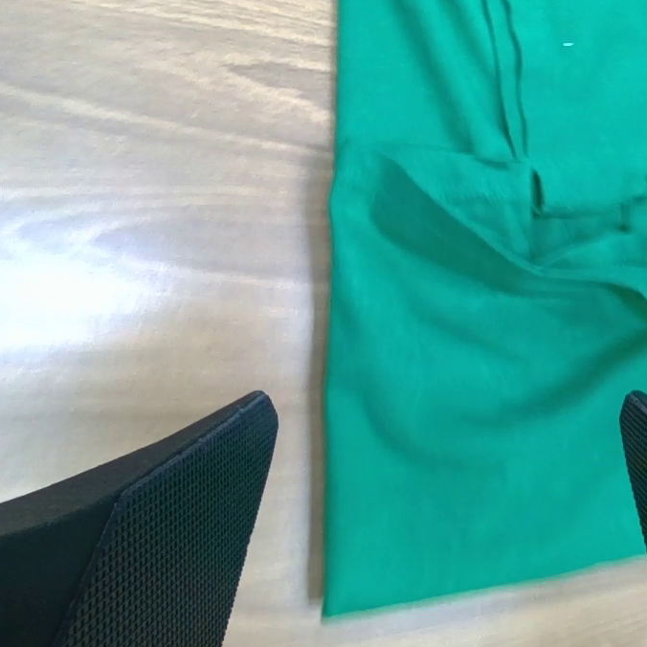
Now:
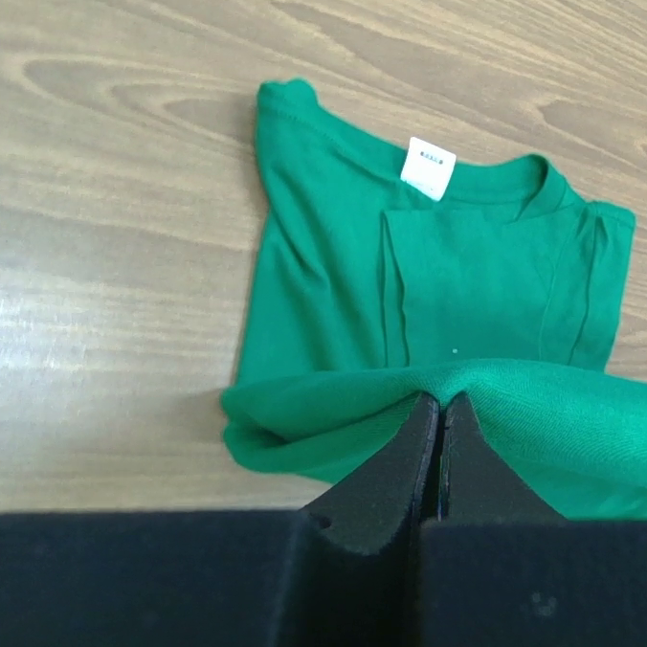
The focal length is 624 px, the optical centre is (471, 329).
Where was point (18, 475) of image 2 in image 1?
out of view
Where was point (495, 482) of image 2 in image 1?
on the gripper
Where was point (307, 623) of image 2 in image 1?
on the gripper
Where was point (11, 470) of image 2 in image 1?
out of view
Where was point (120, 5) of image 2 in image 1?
[20, 111]
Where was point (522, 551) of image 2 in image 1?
on the gripper
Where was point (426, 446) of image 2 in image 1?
on the gripper
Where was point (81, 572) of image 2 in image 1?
on the gripper
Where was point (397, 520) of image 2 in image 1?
on the gripper
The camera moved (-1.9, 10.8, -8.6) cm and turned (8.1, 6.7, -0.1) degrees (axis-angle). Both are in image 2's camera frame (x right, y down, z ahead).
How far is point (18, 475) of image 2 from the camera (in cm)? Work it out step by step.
In image 1: out of view, so can't triangulate
Estimated depth ≈ 25.5 cm
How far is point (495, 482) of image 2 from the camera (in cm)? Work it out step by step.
In image 1: it moves with the camera, so can't triangulate
Estimated depth ≈ 8.9 cm
